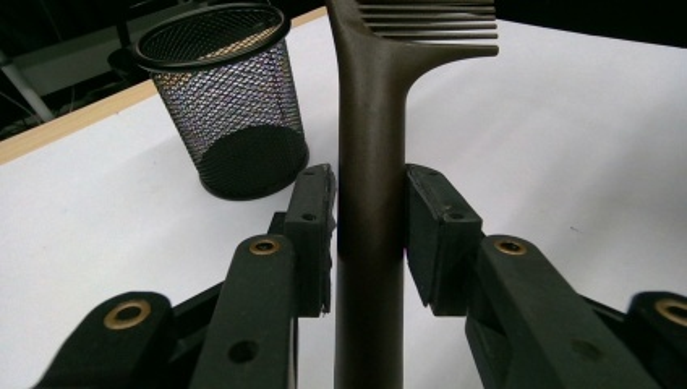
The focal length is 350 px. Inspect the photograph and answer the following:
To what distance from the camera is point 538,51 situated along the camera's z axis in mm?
357

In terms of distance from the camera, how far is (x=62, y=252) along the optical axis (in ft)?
0.726

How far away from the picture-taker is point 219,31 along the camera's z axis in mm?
225

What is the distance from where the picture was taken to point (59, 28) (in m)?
1.377

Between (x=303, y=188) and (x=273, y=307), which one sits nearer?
(x=273, y=307)

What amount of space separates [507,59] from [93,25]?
1718 millimetres

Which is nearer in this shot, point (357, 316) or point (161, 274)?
point (357, 316)

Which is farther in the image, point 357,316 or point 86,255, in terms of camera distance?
point 86,255

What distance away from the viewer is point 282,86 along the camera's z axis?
20.6 cm

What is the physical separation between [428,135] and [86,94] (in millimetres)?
1967

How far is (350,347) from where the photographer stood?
88 mm

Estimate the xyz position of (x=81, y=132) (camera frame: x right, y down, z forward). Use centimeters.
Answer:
(-24.4, -5.9, 32.5)

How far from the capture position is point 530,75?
324mm

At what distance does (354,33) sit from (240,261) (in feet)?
0.201

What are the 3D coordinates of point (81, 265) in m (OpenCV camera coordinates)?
(-0.159, 0.043, 0.212)

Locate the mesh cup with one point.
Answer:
(227, 104)

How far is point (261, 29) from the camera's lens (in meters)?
0.218

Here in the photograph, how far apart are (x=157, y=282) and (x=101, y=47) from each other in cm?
152.1
